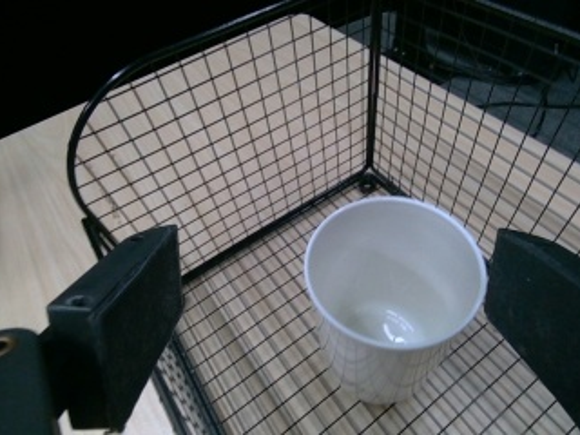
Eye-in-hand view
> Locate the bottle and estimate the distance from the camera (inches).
The camera can't see the bottle from here.
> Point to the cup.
(392, 290)
